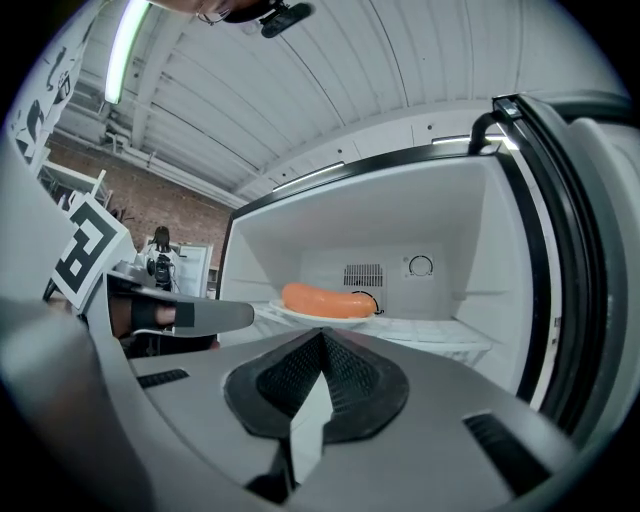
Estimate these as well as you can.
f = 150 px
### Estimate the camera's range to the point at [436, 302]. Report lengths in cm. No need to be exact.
23cm

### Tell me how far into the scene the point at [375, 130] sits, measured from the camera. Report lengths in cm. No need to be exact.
125cm

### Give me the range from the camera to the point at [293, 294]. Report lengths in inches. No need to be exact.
9in

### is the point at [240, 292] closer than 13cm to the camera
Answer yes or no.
no

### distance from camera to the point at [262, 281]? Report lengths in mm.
300mm

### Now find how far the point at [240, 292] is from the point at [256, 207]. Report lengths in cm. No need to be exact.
16cm

